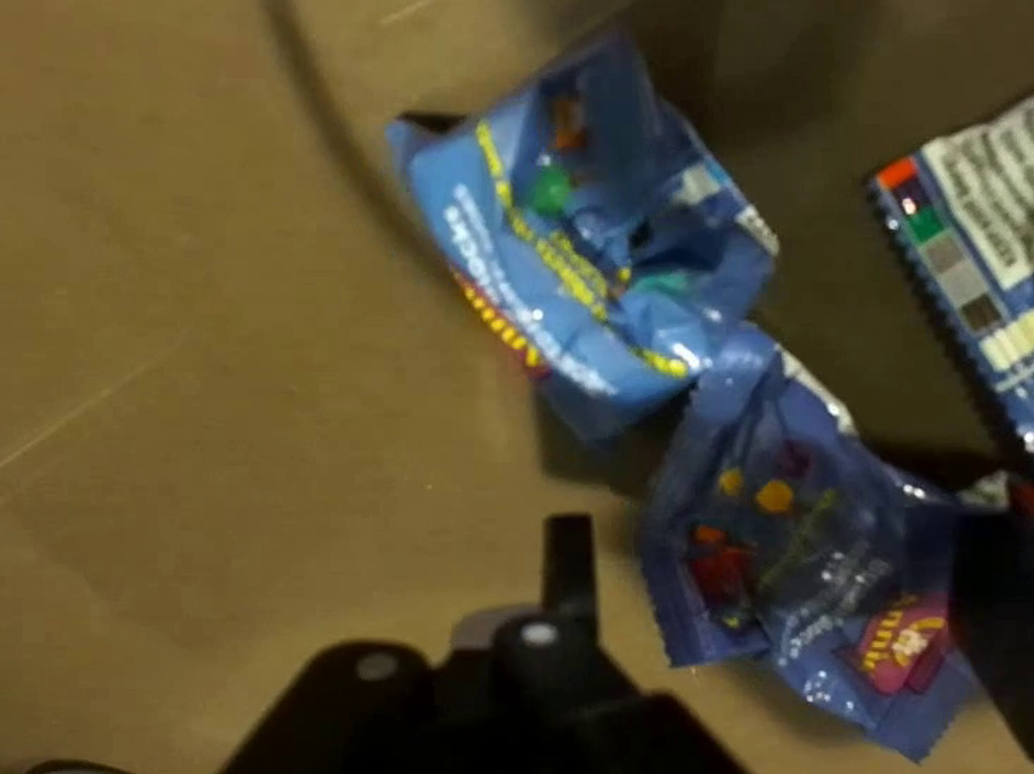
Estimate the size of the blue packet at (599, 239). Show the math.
True size ≈ 5.3 cm
Endpoints: (499, 103), (698, 373)
Size in pixels = √((698 − 499)² + (373 − 103)²) = 335 px
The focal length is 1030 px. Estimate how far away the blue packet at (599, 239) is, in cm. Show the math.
Depth = focal length × true size ÷ size in pixels = 1030 × 5.3 ÷ 335 = 16.3 cm
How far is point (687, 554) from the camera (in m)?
0.19
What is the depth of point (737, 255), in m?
0.17
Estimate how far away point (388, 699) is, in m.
0.11
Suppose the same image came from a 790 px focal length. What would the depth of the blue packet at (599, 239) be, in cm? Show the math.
Depth = focal length × true size ÷ size in pixels = 790 × 5.3 ÷ 335 = 12.5 cm
